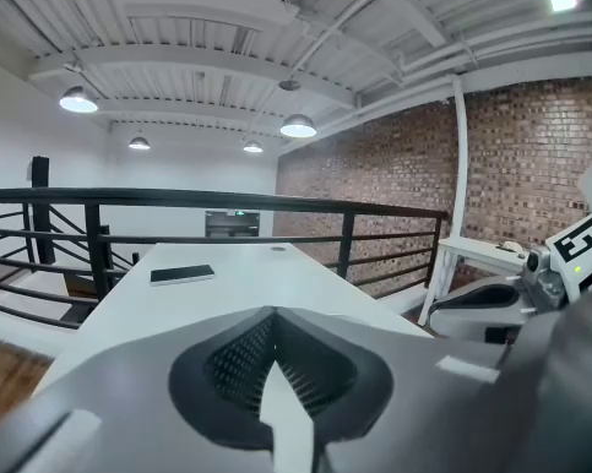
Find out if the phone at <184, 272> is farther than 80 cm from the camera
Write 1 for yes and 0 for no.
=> 0
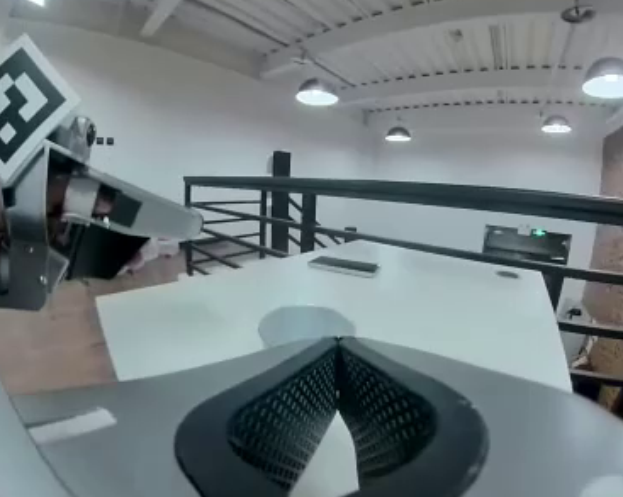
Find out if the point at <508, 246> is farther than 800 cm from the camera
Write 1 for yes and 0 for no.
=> 0
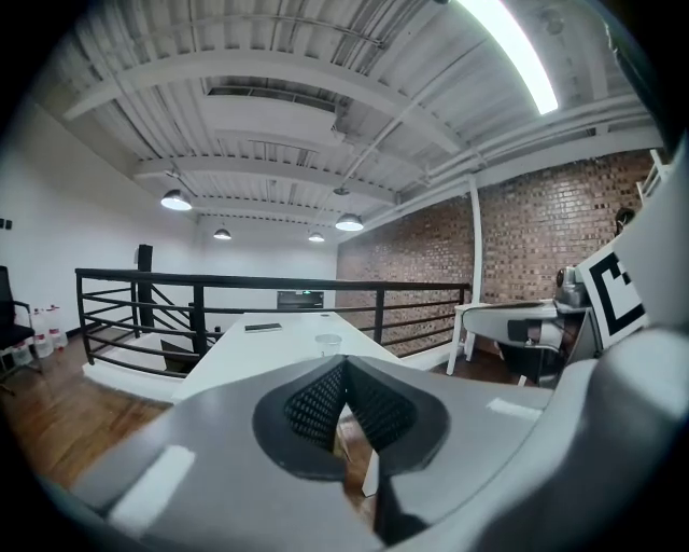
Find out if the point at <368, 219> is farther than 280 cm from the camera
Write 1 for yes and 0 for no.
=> 1
